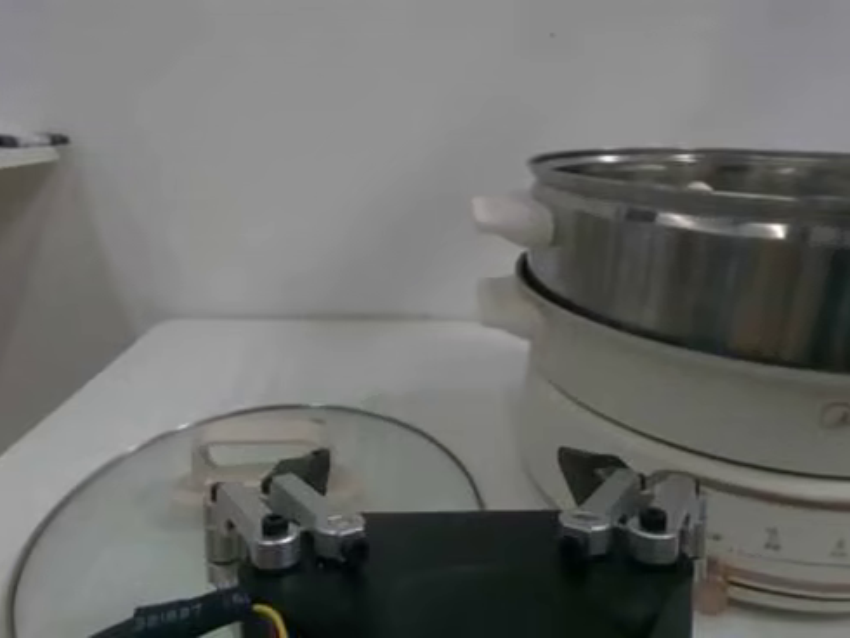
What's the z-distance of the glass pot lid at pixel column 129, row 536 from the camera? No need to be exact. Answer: 0.36 m
